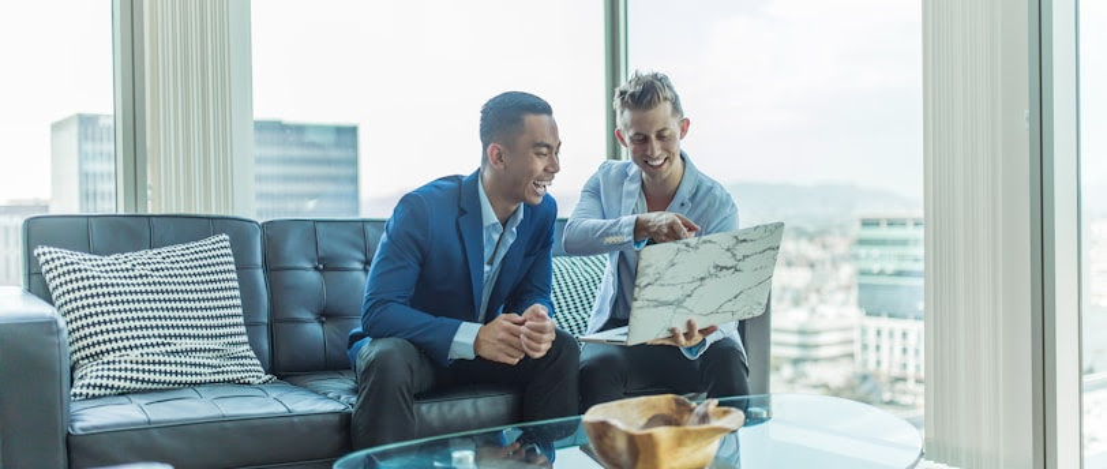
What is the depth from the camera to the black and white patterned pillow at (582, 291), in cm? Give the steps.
Edge pixels: (580, 256), (577, 337)
Real size parallel to the image plane: about 24.4 cm
Size in the image = sqrt((580 - 577)^2 + (337 - 256)^2) = 81 px
Focal length: about 970 px
Depth = focal length * real size / size in the image = 970 * 24.4 / 81 = 292.2 cm
